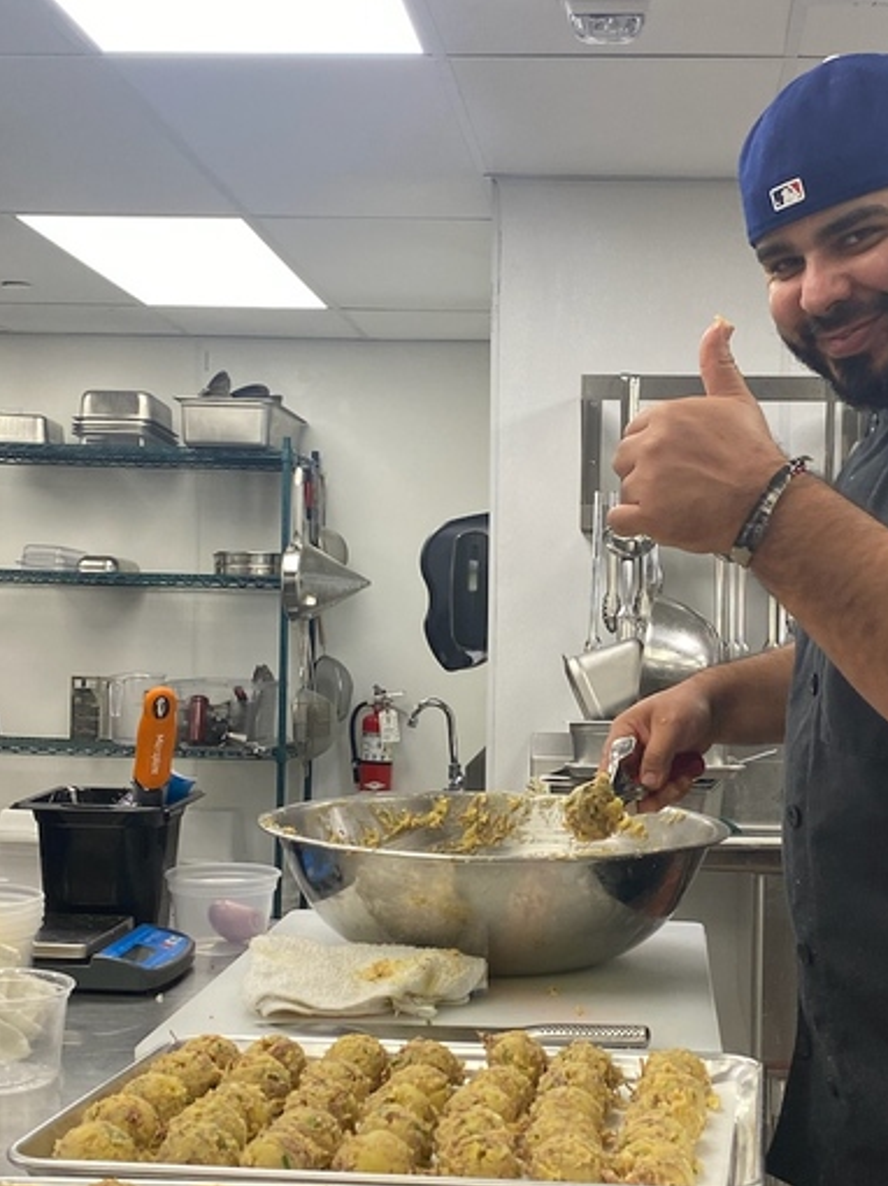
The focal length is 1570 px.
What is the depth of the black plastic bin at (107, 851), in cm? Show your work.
Opposite edges: (19, 802), (190, 801)
Real size ~ 21.9 cm
Size in the image = sqrt((190 - 19)**2 + (802 - 801)**2) = 171 px
Distance from the camera = focal length * real size / size in the image = 1570 * 21.9 / 171 = 201.1 cm
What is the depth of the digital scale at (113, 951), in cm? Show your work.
Opposite edges: (32, 952), (194, 961)
Real size ~ 19.5 cm
Size in the image = sqrt((194 - 32)**2 + (961 - 952)**2) = 162 px
Distance from the camera = focal length * real size / size in the image = 1570 * 19.5 / 162 = 189.0 cm
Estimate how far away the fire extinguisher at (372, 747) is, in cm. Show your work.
Opposite edges: (379, 688), (367, 792)
Real size ~ 40.6 cm
Size in the image = sqrt((379 - 367)**2 + (792 - 688)**2) = 105 px
Distance from the camera = focal length * real size / size in the image = 1570 * 40.6 / 105 = 607.1 cm
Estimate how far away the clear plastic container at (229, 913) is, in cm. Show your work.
Opposite edges: (169, 907), (274, 907)
Real size ~ 15.0 cm
Size in the image = 274 - 169 = 105 px
Distance from the camera = focal length * real size / size in the image = 1570 * 15.0 / 105 = 224.3 cm
